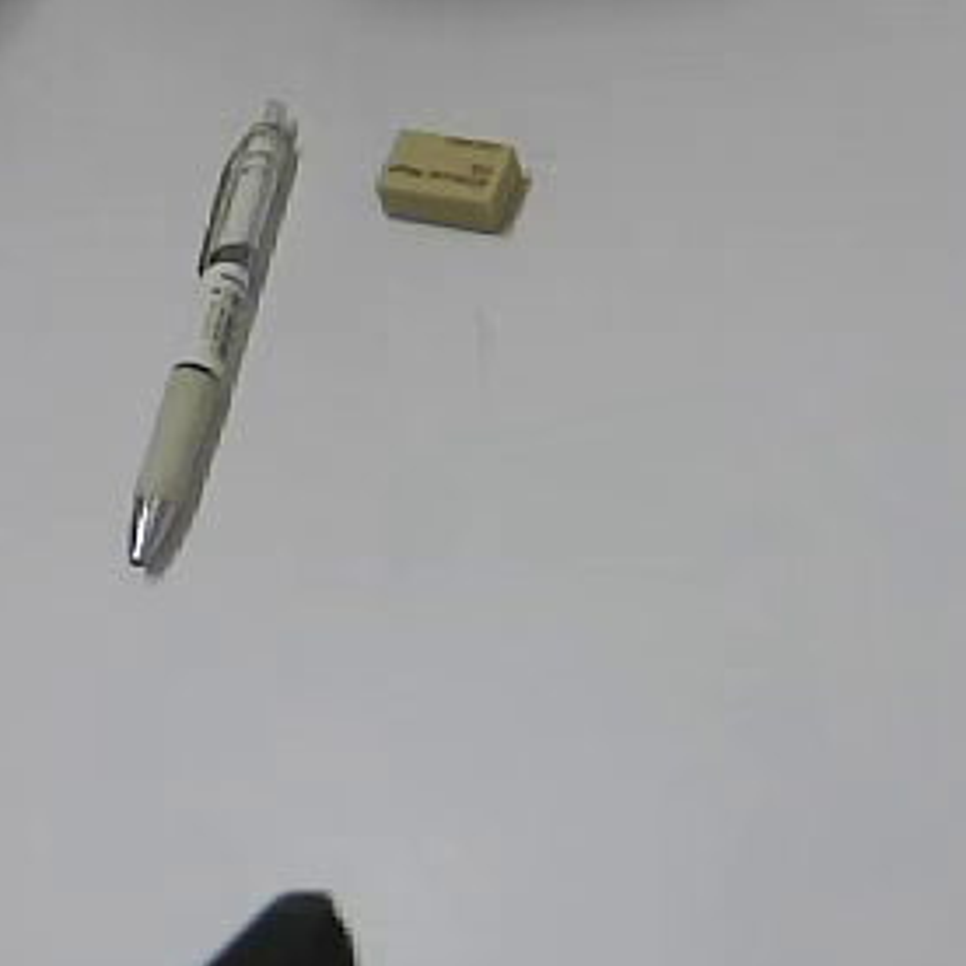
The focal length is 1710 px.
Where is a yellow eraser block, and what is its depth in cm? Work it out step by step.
Location: (439, 180)
Opposite edges: (381, 168), (523, 193)
Span in pixels = √((523 − 381)² + (193 − 168)²) = 144 px
True span ≈ 3.6 cm
Distance from the camera = focal length × true span ÷ span in pixels = 1710 × 3.6 ÷ 144 = 42.8 cm
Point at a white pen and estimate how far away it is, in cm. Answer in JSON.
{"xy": [260, 166], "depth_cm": 44.9}
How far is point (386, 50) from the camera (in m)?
0.471
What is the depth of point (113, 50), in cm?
47.7
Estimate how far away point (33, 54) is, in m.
0.479
